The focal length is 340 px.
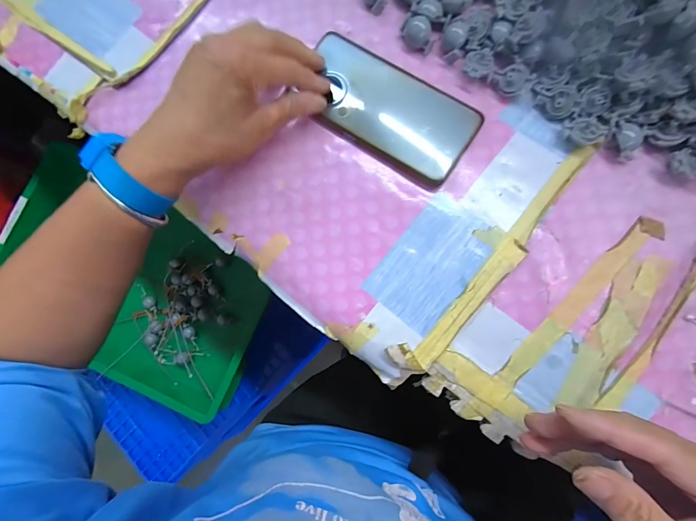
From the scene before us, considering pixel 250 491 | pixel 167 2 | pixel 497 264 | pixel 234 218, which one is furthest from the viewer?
pixel 167 2

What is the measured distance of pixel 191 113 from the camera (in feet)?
0.77

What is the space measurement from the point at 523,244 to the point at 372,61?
0.21m

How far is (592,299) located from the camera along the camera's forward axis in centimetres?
27.1

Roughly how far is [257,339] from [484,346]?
1.799 feet

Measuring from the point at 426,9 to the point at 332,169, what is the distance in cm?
16.2

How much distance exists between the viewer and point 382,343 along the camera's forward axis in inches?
11.30

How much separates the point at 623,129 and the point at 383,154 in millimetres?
191

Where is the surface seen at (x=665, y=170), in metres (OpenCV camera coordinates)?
(0.257, -0.073, 0.275)

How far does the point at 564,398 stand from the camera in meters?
0.26

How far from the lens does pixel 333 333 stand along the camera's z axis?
29.9 cm

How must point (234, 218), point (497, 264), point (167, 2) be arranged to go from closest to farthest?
point (497, 264) < point (234, 218) < point (167, 2)

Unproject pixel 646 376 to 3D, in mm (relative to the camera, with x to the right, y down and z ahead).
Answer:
(238, 92, 271)

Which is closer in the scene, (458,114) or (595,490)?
(595,490)

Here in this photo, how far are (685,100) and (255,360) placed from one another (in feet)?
2.38

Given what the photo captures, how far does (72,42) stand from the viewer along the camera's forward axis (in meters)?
0.35

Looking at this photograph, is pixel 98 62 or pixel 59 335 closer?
pixel 59 335

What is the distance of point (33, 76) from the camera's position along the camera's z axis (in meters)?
0.35

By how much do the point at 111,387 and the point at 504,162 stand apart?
0.83 metres

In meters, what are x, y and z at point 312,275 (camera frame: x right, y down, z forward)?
(-0.032, 0.013, 0.299)

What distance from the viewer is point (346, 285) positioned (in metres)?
0.30

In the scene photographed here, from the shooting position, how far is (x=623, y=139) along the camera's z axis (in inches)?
10.61

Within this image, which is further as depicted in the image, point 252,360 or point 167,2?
point 252,360
